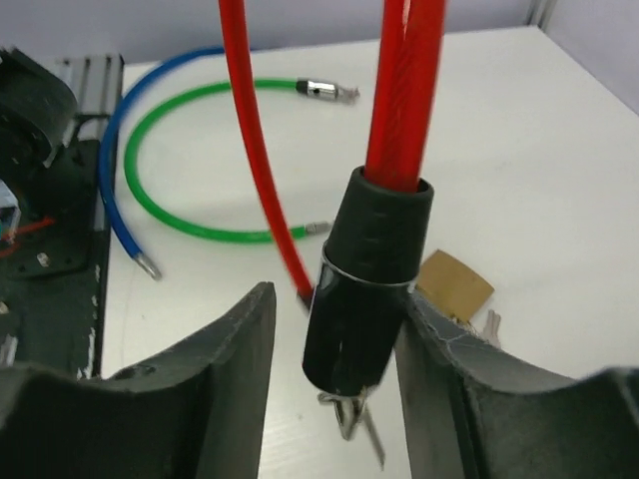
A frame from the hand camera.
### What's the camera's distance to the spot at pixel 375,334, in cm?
12.1 cm.

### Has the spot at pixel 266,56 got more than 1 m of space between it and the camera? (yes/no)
No.

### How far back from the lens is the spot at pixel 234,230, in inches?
17.9 in.

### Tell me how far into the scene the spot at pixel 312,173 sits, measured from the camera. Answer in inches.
20.1 in.

